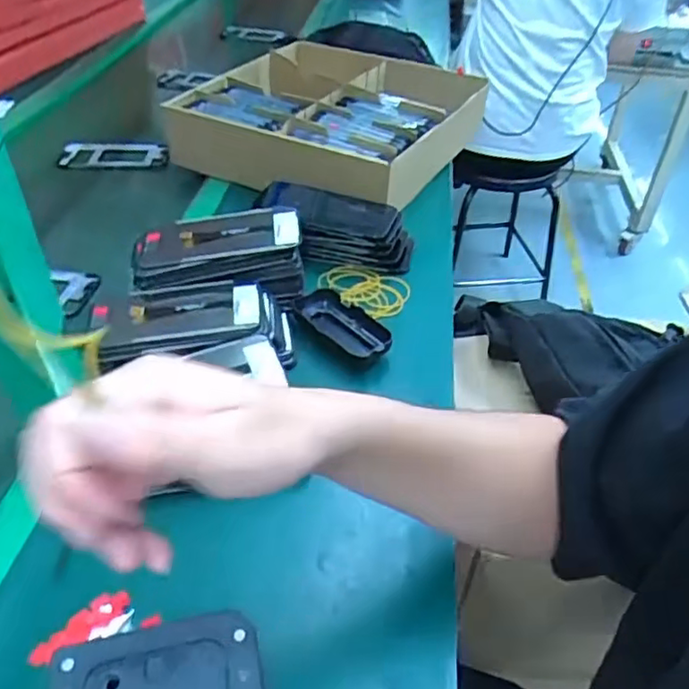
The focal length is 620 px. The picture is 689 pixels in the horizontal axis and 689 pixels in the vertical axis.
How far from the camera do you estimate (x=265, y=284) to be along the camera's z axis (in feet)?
2.084

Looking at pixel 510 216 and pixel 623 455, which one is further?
pixel 510 216

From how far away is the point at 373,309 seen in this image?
67.6 cm

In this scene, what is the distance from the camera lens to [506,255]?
224.7 cm

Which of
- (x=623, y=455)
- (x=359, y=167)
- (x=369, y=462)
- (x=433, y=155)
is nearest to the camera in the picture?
(x=369, y=462)

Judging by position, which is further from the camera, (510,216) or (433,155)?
(510,216)

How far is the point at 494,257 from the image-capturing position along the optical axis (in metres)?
2.222

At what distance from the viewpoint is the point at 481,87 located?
999 mm

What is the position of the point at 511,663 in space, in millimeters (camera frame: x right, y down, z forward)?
(190, 364, 711)

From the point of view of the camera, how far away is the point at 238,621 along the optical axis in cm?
36.6

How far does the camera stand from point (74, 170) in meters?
0.933

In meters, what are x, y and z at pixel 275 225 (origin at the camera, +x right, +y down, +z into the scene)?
(-0.070, -0.121, 0.630)

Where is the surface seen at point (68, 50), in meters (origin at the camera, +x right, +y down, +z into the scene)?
(-0.607, -0.646, 1.370)

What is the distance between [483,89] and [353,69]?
0.241 m

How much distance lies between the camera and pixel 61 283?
709mm

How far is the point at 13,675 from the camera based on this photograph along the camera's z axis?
38.4cm

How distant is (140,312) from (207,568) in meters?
0.253

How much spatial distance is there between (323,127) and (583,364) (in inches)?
18.95

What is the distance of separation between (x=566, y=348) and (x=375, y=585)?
0.290 m

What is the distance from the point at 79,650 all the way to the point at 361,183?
62.1 cm

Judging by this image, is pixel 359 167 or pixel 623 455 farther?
pixel 359 167

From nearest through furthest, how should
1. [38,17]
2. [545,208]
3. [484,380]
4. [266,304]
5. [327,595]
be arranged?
[327,595], [266,304], [484,380], [38,17], [545,208]

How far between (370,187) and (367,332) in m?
0.278
